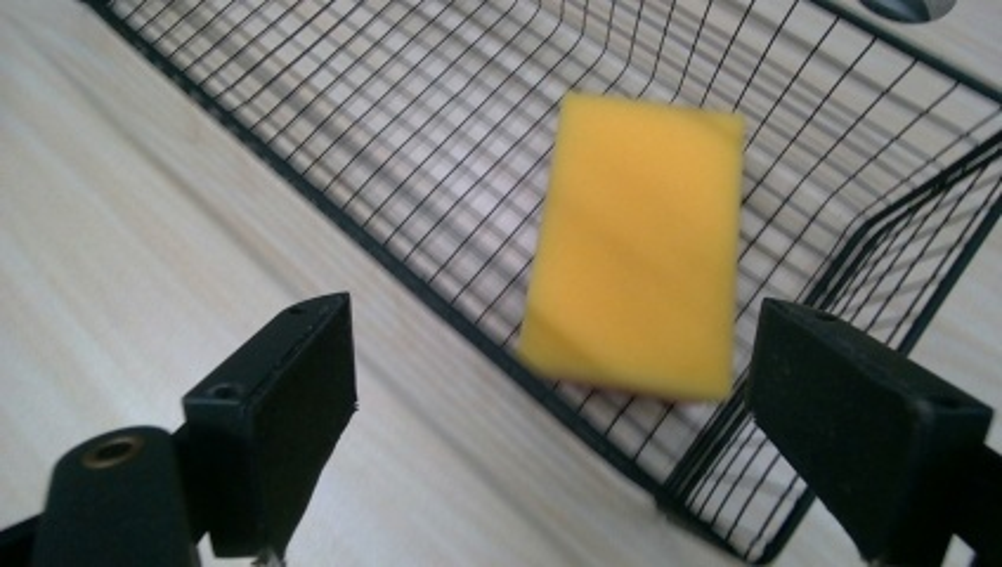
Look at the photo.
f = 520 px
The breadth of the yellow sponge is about 0.067 m.
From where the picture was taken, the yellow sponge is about 0.169 m away.
